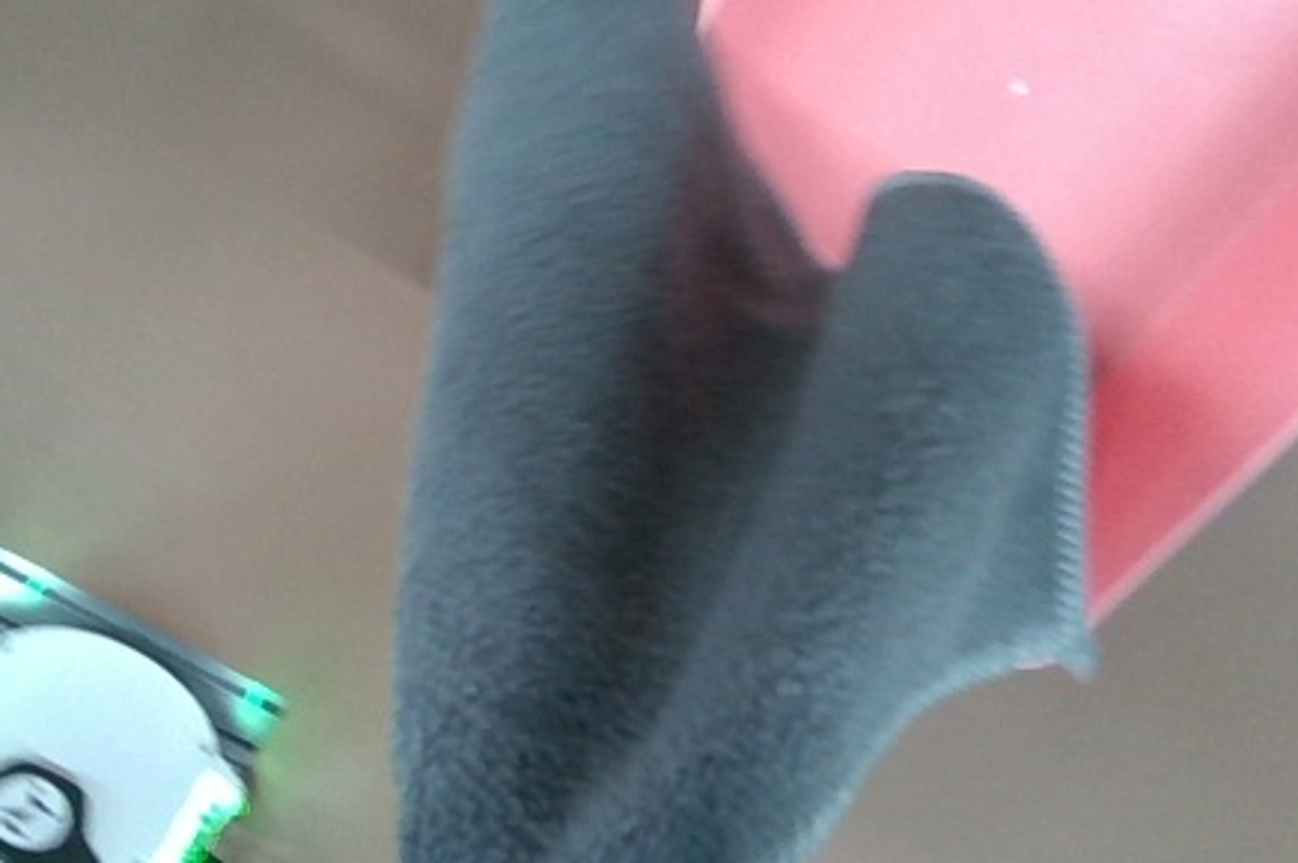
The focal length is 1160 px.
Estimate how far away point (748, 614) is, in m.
0.130
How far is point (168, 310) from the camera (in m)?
0.527
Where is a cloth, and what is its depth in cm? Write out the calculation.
Location: (748, 498)
Edges: (406, 562), (1082, 562)
Size in pixels = 1082 - 406 = 676 px
Physical size: about 8.5 cm
Distance from the camera = focal length * physical size / size in pixels = 1160 * 8.5 / 676 = 14.6 cm
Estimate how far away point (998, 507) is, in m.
0.141
